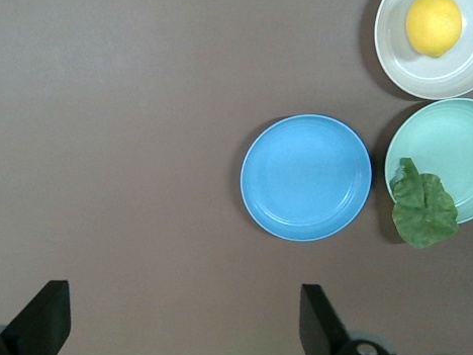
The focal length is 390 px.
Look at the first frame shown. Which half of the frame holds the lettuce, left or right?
right
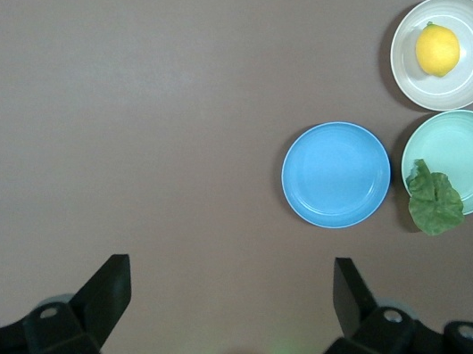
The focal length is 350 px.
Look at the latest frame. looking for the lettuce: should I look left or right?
right
